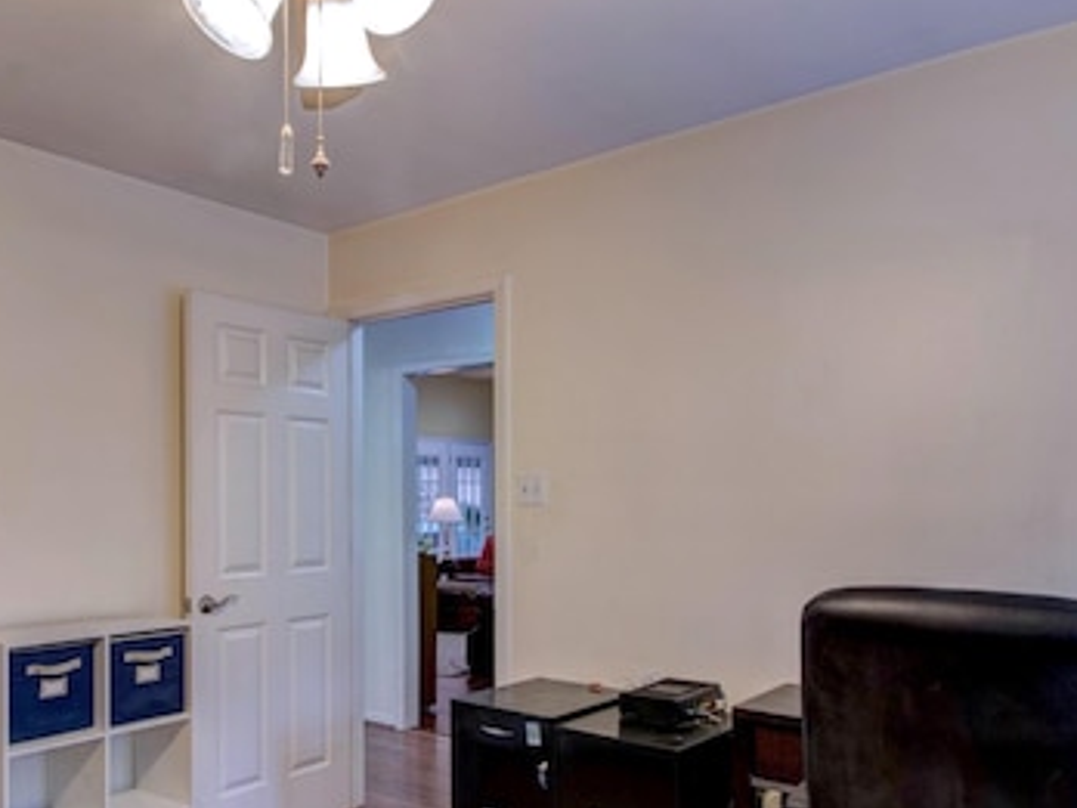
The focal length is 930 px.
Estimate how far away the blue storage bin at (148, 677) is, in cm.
289.6
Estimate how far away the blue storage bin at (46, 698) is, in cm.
265.6
